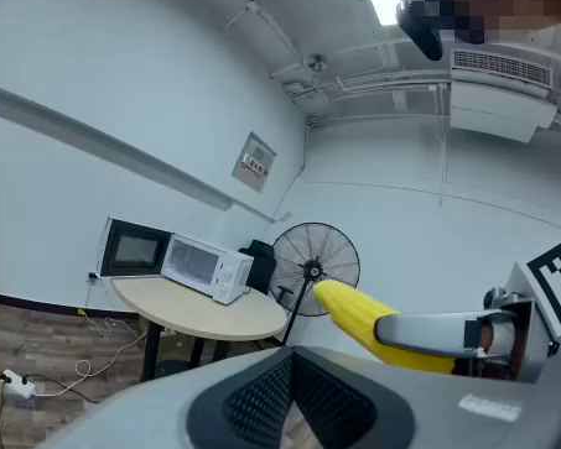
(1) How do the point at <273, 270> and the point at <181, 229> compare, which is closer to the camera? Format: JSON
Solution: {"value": "point at <181, 229>"}
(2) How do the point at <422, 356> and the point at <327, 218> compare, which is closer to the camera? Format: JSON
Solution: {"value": "point at <422, 356>"}
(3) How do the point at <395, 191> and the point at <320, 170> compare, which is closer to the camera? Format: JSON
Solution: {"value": "point at <395, 191>"}
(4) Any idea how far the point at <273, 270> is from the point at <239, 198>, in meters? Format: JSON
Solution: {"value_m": 0.96}
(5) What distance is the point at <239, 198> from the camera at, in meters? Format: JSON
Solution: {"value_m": 2.05}
